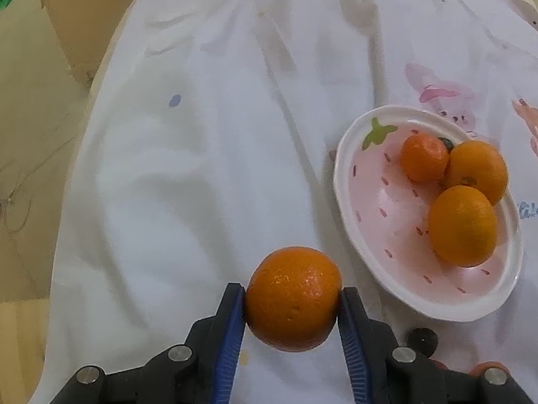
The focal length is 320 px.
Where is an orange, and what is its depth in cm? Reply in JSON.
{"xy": [292, 299], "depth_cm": 10.5}
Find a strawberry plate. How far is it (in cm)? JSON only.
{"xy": [353, 143], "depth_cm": 24.4}
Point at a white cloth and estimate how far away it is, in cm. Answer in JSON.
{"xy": [197, 174], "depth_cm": 19.2}
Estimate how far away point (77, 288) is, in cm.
18.0
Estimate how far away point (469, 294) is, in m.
0.218
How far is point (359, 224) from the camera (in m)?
0.225
